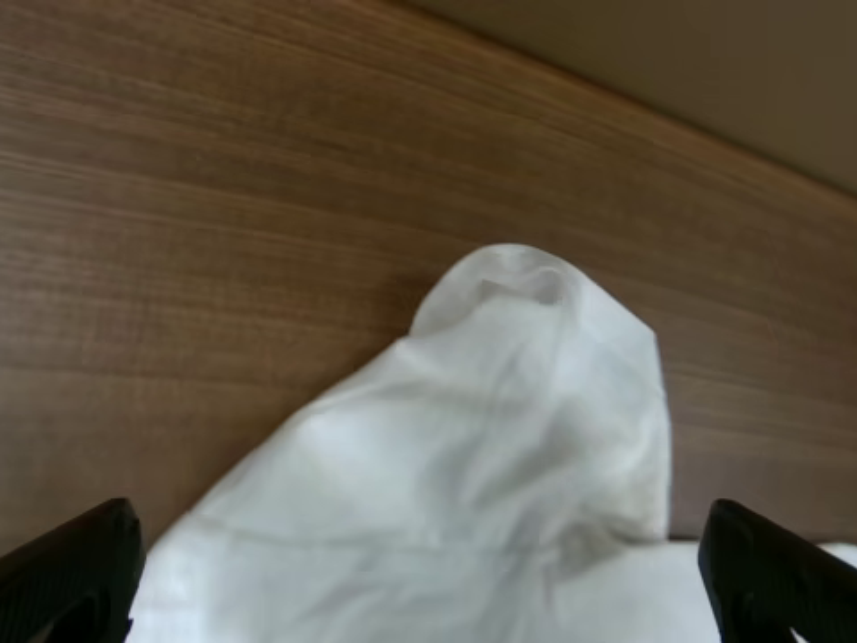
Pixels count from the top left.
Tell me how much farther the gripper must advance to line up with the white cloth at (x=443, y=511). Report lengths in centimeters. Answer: roughly 11.6 cm
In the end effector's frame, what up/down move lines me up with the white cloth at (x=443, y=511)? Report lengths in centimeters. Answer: 10.9 cm down
